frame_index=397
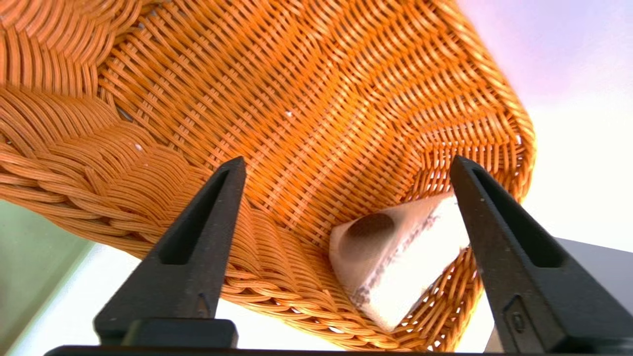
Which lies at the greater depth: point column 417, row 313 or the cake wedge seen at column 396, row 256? point column 417, row 313
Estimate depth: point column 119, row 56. ~16.6 cm
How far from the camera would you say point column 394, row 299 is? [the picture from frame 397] ~18.1 cm
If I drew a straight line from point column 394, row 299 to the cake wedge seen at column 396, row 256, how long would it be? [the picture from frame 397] ~2.5 cm
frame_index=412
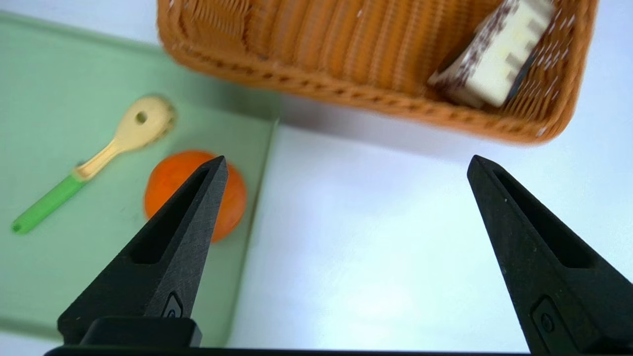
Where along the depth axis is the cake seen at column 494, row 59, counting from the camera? ~22.4 cm
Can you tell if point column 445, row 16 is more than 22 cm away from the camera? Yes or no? yes
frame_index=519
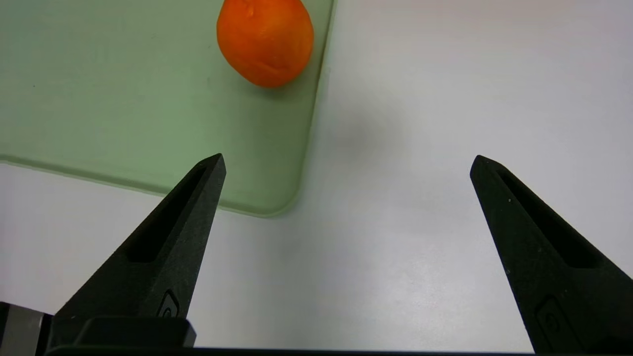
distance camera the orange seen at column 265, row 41 ~22.5 cm
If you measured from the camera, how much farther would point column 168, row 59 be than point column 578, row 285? ~23.9 cm
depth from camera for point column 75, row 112 ~31.7 cm
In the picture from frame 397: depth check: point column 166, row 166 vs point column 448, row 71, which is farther point column 448, row 71
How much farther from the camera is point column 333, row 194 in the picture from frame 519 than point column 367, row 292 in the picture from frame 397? 10.7 cm
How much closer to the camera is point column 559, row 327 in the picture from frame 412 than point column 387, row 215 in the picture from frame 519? 20.9 cm
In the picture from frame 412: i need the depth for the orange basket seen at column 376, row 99 ~21.5 cm
